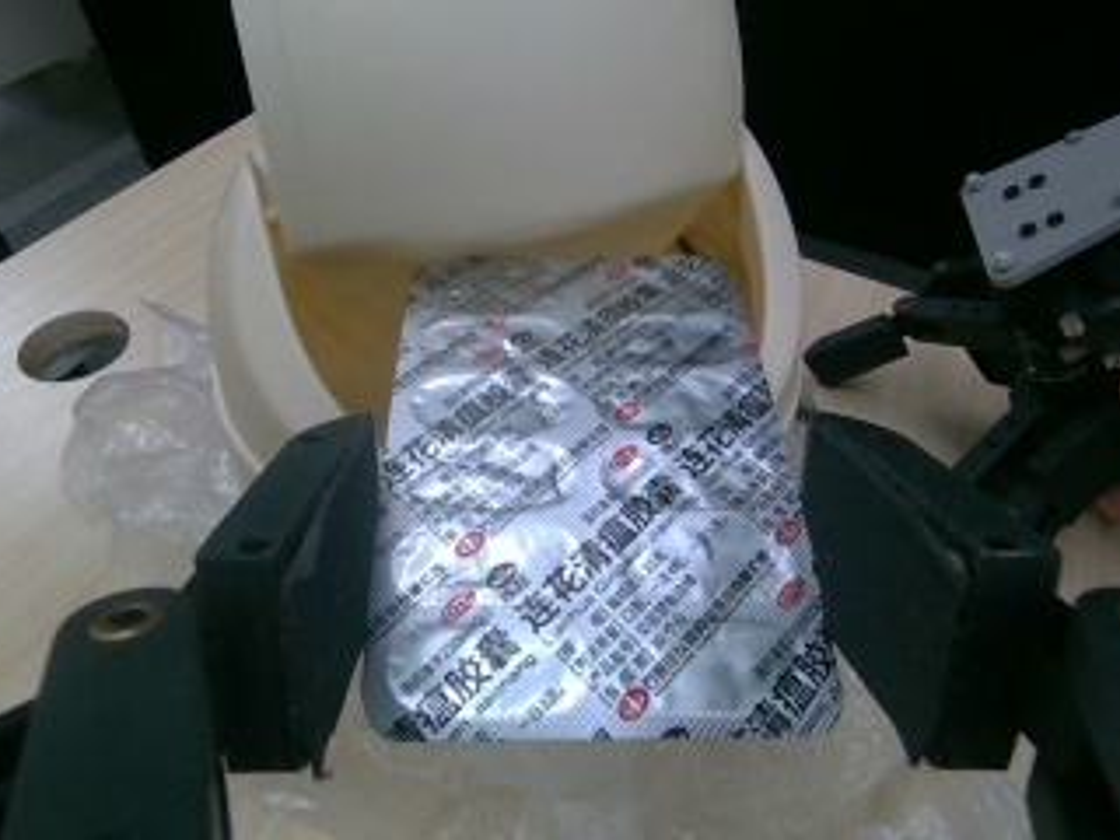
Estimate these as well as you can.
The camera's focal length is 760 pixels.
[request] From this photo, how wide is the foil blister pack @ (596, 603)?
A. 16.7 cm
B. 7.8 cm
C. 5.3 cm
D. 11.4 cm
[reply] C
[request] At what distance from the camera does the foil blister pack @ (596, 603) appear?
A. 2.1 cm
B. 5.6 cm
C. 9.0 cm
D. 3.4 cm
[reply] C
